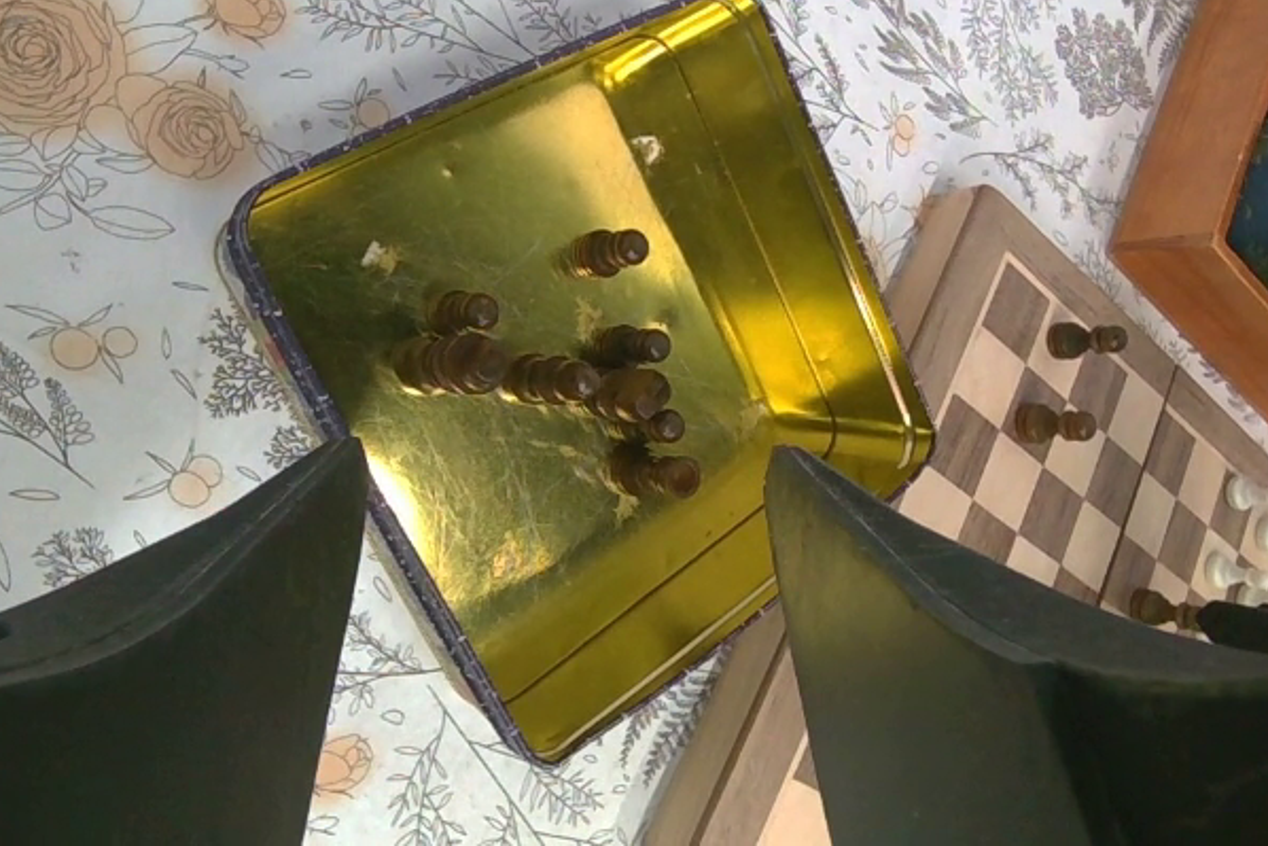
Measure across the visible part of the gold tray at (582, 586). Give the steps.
Real span ≈ 17.7 cm
Opposite edges: (471, 94), (737, 625)
Span in pixels = √((737 - 471)² + (625 - 94)²) = 594 px
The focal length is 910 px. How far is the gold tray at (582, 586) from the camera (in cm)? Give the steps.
Depth = focal length × real span / span in pixels = 910 × 17.7 / 594 = 27.1 cm
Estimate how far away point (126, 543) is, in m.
0.241
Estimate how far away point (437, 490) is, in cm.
27.4
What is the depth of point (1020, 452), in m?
0.364
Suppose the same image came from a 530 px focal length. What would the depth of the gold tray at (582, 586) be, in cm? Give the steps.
Depth = focal length × real span / span in pixels = 530 × 17.7 / 594 = 15.8 cm
